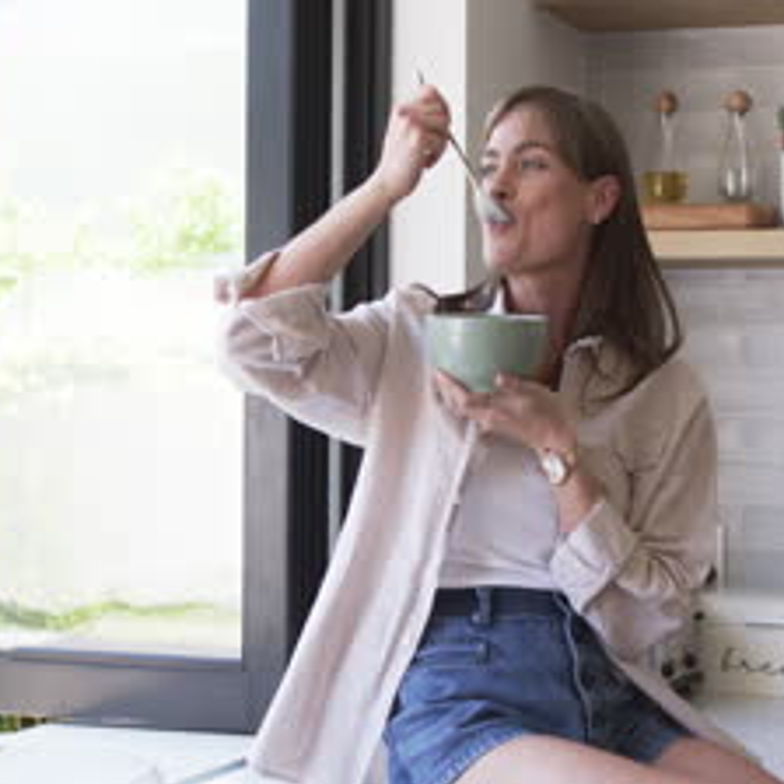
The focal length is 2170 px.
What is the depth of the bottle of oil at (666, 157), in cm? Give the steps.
Edges: (660, 90), (671, 204)
Physical size ≈ 21.7 cm
Size in the image = √((671 - 660)² + (204 - 90)²) = 115 px
Distance = focal length · physical size / size in the image = 2170 · 21.7 / 115 = 409.5 cm
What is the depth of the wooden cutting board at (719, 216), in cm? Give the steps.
Edges: (644, 217), (776, 215)
Physical size ≈ 24.4 cm
Size in the image = √((776 - 644)² + (217 - 215)²) = 132 px
Distance = focal length · physical size / size in the image = 2170 · 24.4 / 132 = 401.1 cm
